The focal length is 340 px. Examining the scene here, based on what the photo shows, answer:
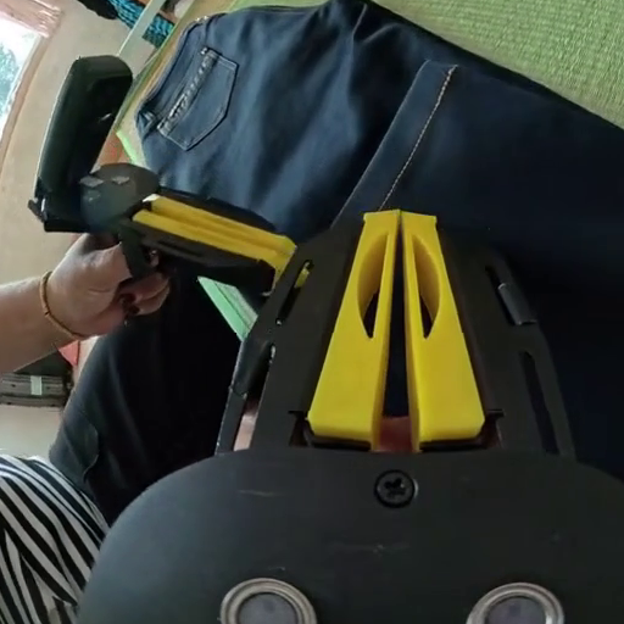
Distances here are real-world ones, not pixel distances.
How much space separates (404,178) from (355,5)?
0.655 ft

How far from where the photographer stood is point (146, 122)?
0.473 metres

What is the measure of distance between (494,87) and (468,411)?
20.6cm

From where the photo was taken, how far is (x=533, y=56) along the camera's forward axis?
15.4 cm

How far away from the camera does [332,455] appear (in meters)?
0.057

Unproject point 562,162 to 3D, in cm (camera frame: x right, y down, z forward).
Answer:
(13.8, -7.8, 14.4)

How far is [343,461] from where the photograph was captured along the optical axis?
0.185ft

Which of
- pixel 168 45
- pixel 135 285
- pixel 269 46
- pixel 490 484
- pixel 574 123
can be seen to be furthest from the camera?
pixel 168 45

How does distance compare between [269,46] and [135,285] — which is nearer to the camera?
[135,285]

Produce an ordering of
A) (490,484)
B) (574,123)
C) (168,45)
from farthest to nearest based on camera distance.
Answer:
(168,45) → (574,123) → (490,484)

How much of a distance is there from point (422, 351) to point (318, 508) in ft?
0.131

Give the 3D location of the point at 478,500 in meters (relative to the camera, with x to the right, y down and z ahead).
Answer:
(0.024, 0.031, 0.047)

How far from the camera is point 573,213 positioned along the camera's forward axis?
0.473ft

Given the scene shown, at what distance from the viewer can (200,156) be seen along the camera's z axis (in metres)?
0.378

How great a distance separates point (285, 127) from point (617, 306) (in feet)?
0.974

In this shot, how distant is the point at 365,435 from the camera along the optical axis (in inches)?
2.60

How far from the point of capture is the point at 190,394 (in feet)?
1.303

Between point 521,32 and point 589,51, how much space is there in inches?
2.17

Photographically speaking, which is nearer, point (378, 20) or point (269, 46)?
point (378, 20)

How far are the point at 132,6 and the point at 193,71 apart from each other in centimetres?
193.1

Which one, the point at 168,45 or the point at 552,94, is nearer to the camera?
the point at 552,94

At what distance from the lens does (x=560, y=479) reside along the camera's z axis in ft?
0.148

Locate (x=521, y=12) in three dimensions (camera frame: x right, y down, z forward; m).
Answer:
(0.146, -0.218, 0.155)
